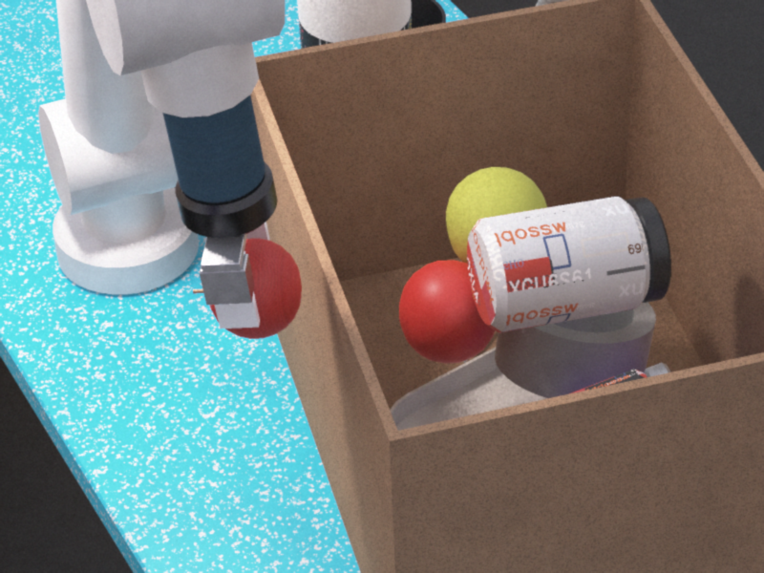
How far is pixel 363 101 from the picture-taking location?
5.243 feet

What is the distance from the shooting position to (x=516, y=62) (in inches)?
63.47

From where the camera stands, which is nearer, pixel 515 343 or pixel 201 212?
pixel 201 212

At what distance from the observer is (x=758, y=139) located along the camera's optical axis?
3.33m

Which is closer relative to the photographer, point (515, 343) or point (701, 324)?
point (515, 343)

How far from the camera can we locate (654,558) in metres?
1.39

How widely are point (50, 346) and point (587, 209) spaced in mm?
459

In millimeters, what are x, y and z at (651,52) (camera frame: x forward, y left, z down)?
(1591, -196, -170)

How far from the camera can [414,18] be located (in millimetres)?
1882

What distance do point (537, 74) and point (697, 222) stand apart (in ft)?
0.55

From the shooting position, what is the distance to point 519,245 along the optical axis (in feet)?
4.61

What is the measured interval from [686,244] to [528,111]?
157 millimetres

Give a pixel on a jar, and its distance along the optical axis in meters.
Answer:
(567, 262), 1.409 meters

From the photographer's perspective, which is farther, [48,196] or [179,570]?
[48,196]

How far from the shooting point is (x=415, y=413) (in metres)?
1.58

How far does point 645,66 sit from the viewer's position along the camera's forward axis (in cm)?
161.3

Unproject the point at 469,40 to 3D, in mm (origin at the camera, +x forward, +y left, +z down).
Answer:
(1588, -63, -178)

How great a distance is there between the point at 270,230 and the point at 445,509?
0.34 meters
